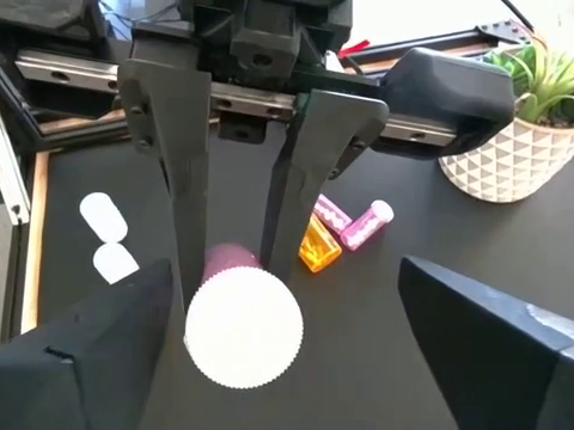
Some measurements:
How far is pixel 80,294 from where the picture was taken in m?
Approx. 0.412 m.
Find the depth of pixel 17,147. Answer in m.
Approx. 0.488 m.
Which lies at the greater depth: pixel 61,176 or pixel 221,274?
Pixel 61,176.
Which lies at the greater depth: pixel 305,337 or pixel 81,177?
Pixel 81,177.
